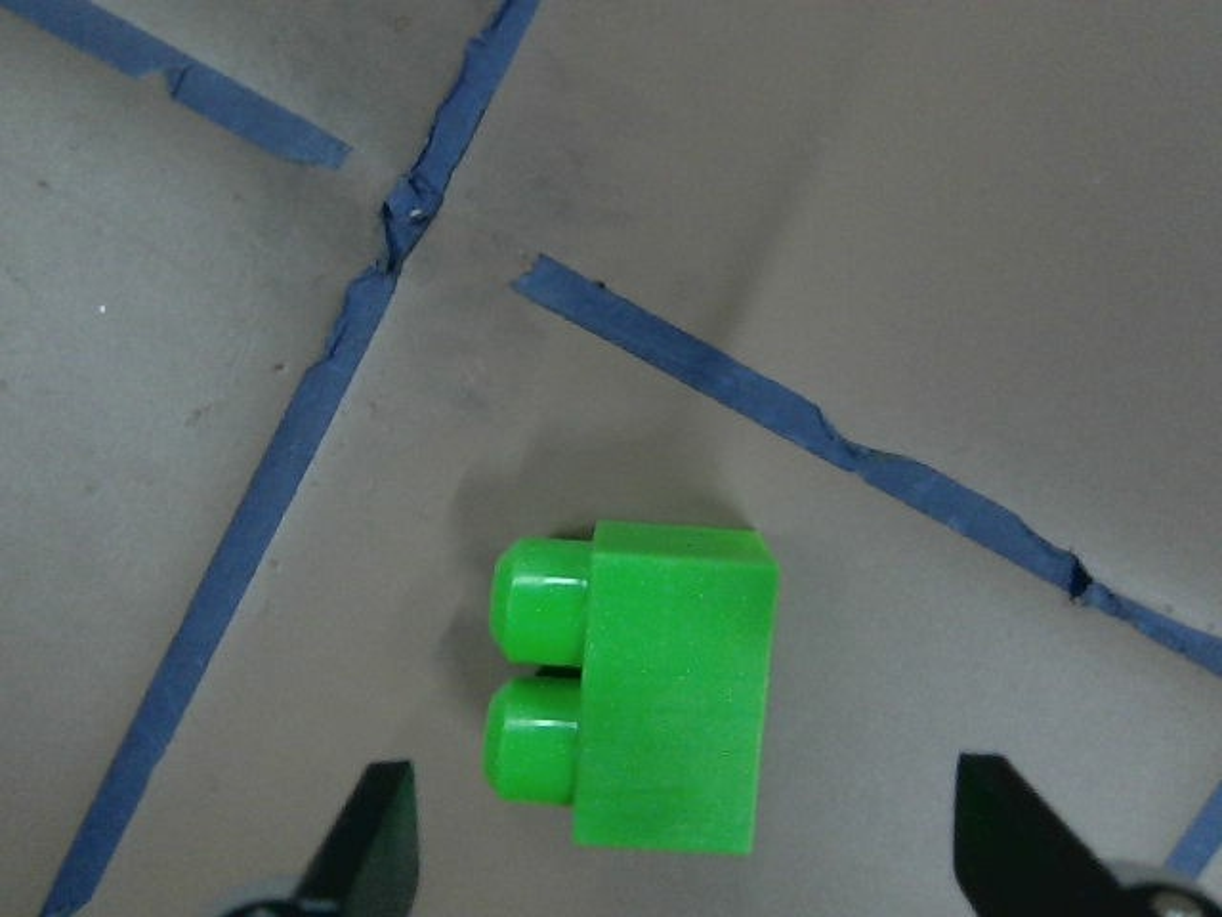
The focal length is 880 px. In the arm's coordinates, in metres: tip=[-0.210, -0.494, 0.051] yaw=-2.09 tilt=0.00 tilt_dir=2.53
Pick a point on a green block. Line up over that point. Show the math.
Green block: at (659, 610)
Going straight down, the gripper lands at: (676, 745)
Offset right in the image ≈ -0.003 m
Offset up in the image ≈ 0.027 m
Image right, in the arm's axes = (cos(yaw), sin(yaw)) = (cos(-2.09), sin(-2.09)) = (-0.496, -0.868)
Image up, in the arm's axes = (-sin(yaw), cos(yaw)) = (0.868, -0.496)
Move = offset right × image right + offset up × image up = -0.003 × (-0.496, -0.868) + 0.027 × (0.868, -0.496) = (0.025, -0.011) m
Goal = tip + move = (-0.210, -0.494) + (0.025, -0.011) = (-0.185, -0.505) m
Length of the move = √(0.025² + (-0.011)²) = 0.027 m
Lined up before moving (within 0.02 m)? 0.027 ≥ 0.02, so no
